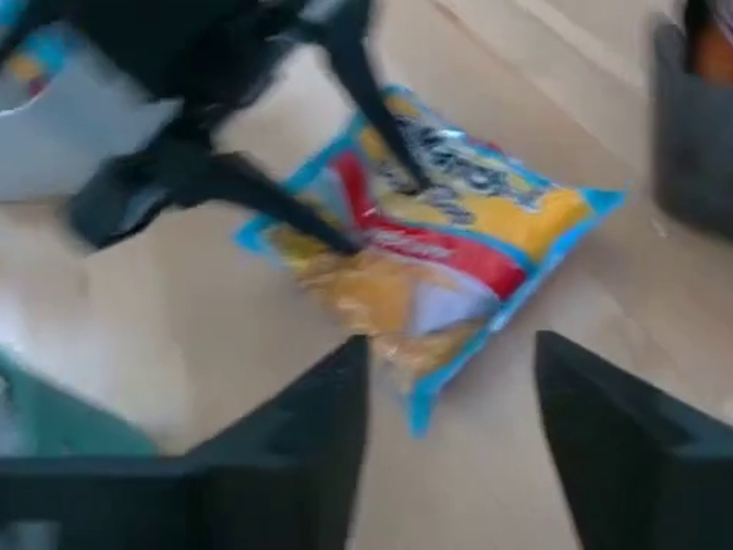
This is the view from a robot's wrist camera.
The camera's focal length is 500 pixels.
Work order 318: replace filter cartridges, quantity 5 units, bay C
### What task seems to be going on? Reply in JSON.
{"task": "picking up a packet with a robot gripper"}

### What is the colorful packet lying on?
A light tan surface

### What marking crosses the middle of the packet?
A red band with pale lettering crosses it.

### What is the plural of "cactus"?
The plural of "cactus" is "cacti" or "cactuses".

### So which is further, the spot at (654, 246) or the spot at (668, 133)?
spot at (654, 246)

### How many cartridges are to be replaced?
5 units

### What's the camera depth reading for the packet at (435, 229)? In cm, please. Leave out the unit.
21.7

